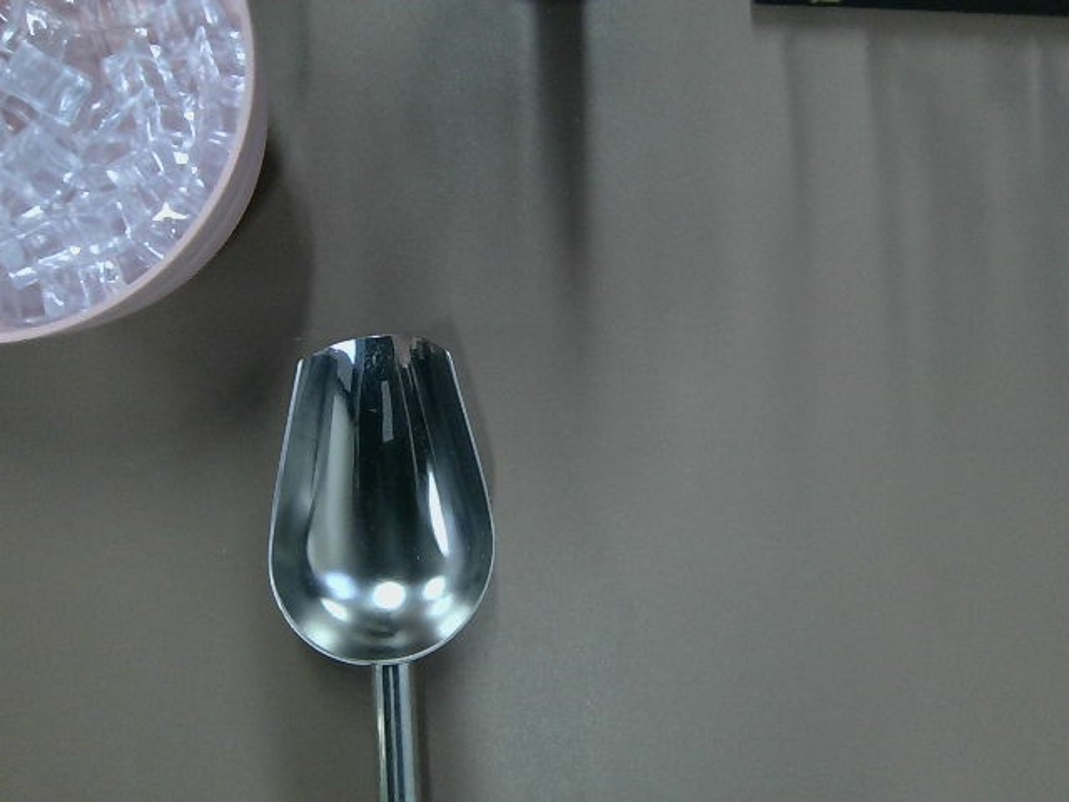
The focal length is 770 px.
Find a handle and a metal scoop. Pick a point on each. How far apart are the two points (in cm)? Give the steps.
Handle: at (395, 694), depth: about 33.2 cm
Metal scoop: at (379, 525), depth: about 35.1 cm
Gap in the image plane: about 7.0 cm
Depth gap = 35.1 - 33.2 = 1.9 cm
Total distance = sqrt(gap in the image plane^2 + depth gap^2) = sqrt(7.0^2 + 1.9^2) = 7.3 cm
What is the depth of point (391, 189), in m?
0.381
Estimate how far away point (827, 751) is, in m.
0.381
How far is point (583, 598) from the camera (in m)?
0.380
